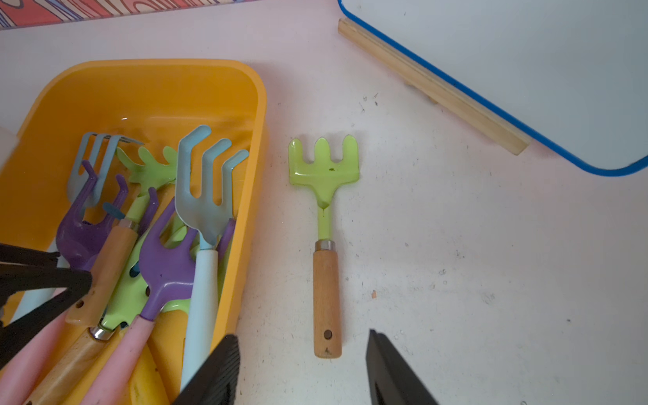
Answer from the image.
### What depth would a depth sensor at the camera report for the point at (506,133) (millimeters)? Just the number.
234

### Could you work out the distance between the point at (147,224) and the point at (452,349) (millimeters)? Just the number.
302

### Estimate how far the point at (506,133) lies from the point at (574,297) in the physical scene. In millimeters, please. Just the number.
137

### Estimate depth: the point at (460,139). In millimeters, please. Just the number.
283

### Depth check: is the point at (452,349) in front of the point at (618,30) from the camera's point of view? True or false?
False.

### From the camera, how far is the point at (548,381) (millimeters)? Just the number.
214

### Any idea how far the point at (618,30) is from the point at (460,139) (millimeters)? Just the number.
127

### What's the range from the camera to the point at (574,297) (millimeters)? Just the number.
231

